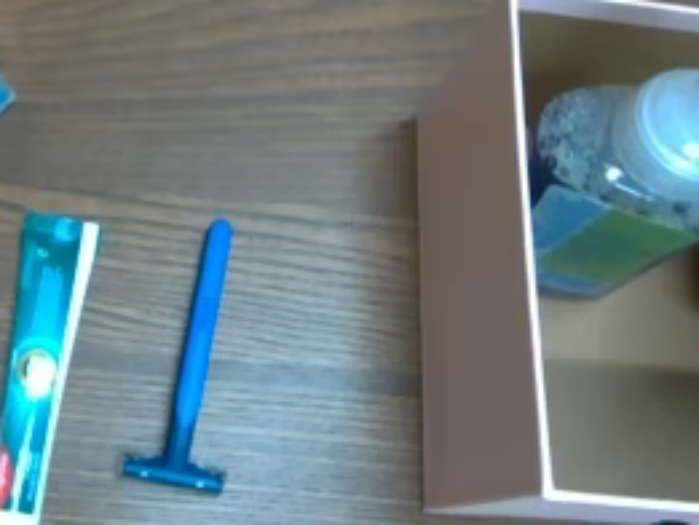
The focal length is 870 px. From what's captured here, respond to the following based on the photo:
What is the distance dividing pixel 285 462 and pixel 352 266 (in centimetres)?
9.1

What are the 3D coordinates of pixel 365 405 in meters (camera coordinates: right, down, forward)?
(0.005, 0.060, 0.375)

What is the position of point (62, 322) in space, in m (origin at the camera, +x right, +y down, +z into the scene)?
(-0.115, 0.024, 0.336)

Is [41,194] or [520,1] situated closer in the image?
[520,1]

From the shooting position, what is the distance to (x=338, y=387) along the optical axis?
374 mm

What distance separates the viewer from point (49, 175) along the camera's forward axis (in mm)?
368

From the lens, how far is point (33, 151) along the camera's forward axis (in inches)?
14.56

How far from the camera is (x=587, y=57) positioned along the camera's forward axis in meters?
0.376

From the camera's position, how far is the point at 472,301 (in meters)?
0.340

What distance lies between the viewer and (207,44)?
1.348 ft

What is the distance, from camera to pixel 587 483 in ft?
1.282

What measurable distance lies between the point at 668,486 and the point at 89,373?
0.252 metres

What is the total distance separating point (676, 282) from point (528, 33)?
0.150 meters

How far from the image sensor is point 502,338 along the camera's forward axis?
31.0cm

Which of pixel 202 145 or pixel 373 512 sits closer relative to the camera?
pixel 373 512

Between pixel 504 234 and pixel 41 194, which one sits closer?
pixel 504 234

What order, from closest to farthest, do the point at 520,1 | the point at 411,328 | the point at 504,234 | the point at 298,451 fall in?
1. the point at 504,234
2. the point at 520,1
3. the point at 298,451
4. the point at 411,328

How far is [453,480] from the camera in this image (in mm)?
339

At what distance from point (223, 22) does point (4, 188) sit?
135 millimetres

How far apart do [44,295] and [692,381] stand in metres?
0.290

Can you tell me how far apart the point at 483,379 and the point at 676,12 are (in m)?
0.160

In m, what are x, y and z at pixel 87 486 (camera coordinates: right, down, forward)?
(-0.104, 0.088, 0.333)

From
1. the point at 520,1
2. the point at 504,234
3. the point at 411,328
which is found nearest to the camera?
the point at 504,234
